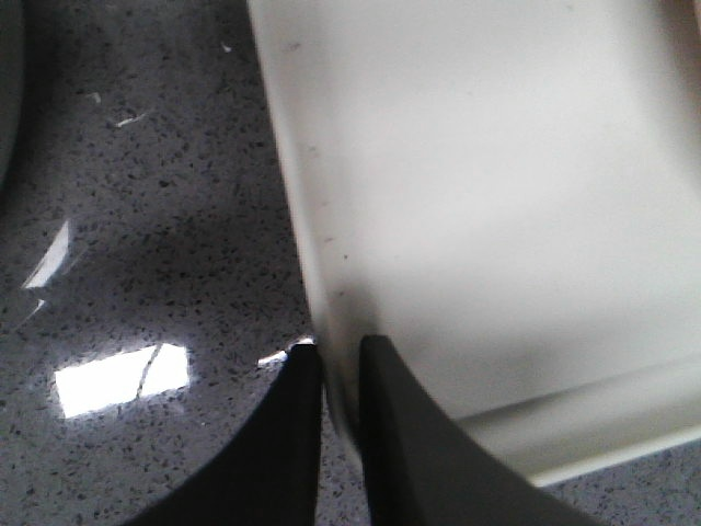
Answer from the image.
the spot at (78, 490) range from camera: 19.3 centimetres
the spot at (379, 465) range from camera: 7.4 centimetres
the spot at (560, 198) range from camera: 14.5 centimetres
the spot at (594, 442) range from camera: 13.8 centimetres
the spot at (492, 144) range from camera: 14.4 centimetres
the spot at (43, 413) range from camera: 19.1 centimetres
